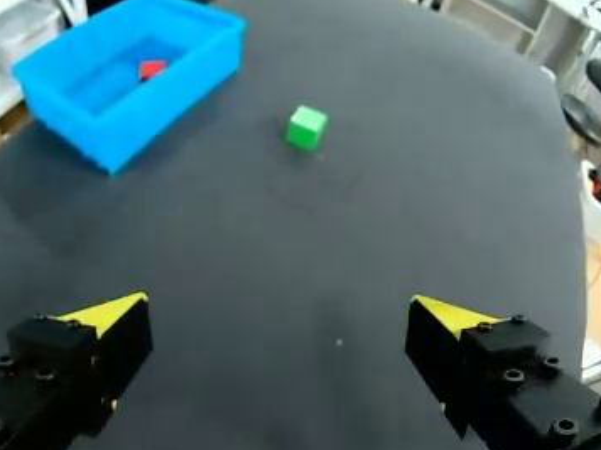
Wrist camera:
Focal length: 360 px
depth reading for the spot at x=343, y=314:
276 mm
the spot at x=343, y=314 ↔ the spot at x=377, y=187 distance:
139 mm
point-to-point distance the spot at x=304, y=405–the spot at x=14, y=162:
354 mm
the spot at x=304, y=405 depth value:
233 mm
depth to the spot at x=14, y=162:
278 mm
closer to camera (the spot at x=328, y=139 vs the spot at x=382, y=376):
the spot at x=382, y=376
